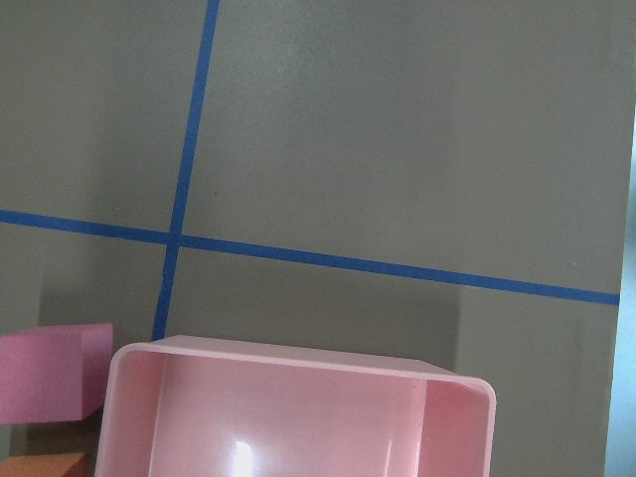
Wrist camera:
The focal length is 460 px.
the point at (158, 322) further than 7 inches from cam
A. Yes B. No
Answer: A
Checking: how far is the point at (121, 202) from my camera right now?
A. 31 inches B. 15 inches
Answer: B
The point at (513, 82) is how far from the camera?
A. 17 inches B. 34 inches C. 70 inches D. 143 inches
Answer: A
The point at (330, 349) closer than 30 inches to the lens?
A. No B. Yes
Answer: B
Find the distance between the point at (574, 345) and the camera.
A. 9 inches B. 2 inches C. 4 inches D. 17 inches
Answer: D
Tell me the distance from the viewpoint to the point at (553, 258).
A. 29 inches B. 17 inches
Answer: B
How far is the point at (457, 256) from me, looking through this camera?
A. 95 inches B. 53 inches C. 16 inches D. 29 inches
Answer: C
